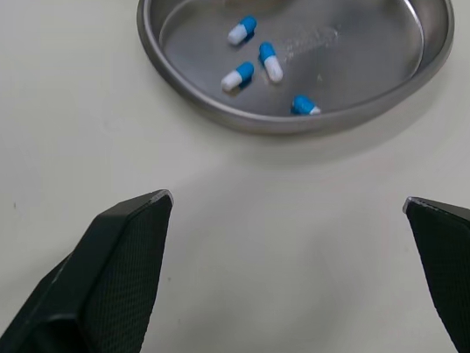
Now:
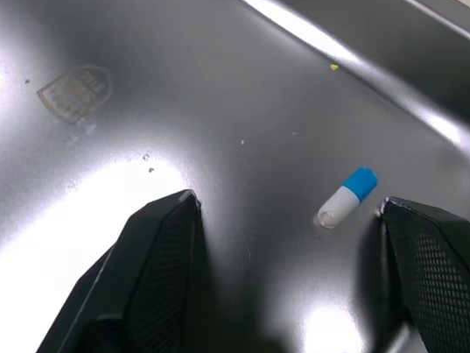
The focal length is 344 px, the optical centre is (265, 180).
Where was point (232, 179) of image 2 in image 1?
out of view
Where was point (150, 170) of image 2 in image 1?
out of view
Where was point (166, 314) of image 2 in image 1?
on the gripper
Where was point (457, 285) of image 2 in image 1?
on the gripper
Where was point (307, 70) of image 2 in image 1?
out of view
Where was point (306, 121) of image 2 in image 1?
out of view
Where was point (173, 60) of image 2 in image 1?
out of view
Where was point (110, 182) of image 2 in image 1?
out of view
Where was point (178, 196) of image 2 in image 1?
on the gripper
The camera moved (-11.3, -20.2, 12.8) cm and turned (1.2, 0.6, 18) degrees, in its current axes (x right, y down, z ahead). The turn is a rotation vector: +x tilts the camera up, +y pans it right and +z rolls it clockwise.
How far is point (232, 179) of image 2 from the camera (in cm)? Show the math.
In image 1: out of view, so can't triangulate
Depth by eye ≈ 10.7 cm
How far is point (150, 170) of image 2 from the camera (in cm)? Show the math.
In image 1: out of view, so can't triangulate
Depth by eye ≈ 10.6 cm
